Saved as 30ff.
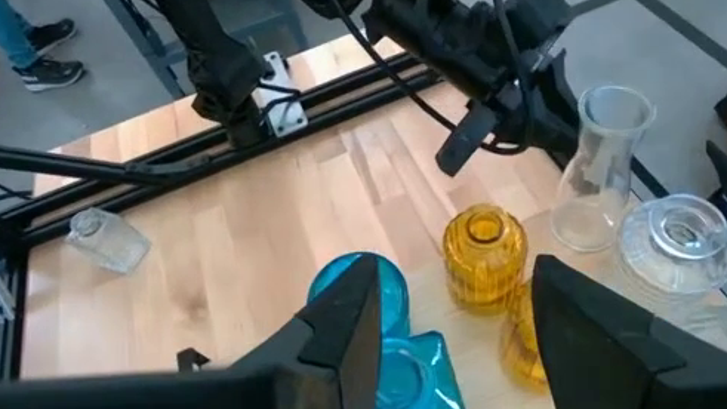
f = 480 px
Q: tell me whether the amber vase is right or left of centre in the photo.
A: right
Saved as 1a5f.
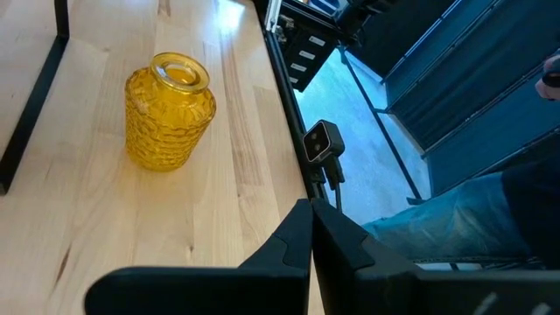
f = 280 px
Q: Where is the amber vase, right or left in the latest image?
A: left
